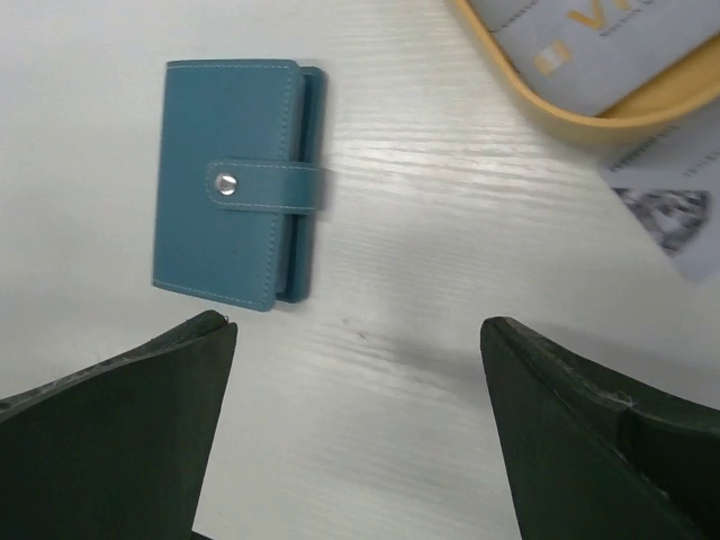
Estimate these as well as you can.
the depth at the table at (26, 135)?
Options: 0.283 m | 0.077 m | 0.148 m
0.283 m
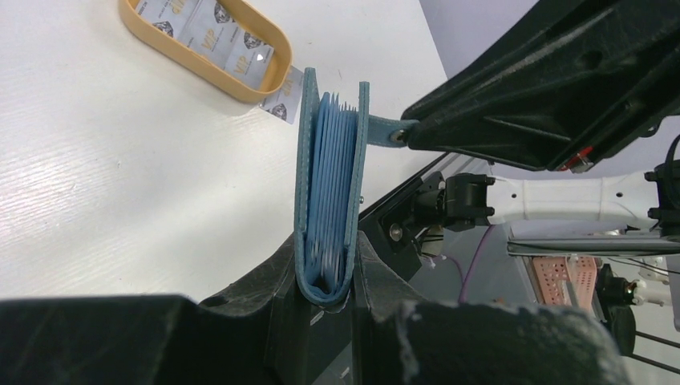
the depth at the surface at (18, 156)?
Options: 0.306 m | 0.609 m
0.306 m
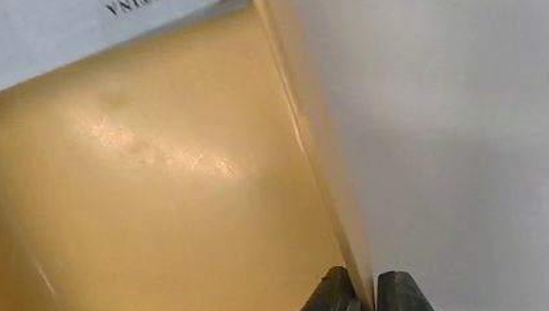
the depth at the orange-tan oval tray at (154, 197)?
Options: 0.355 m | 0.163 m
0.163 m
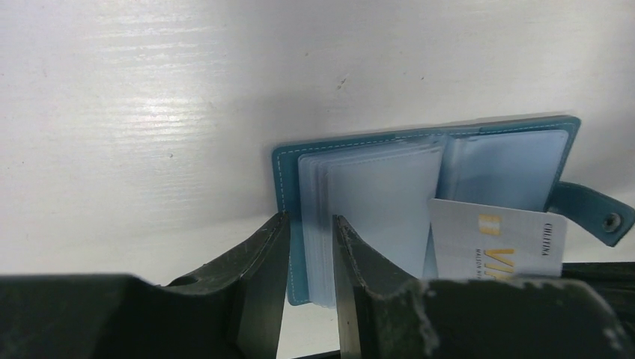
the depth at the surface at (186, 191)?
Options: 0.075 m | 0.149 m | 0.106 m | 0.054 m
0.149 m
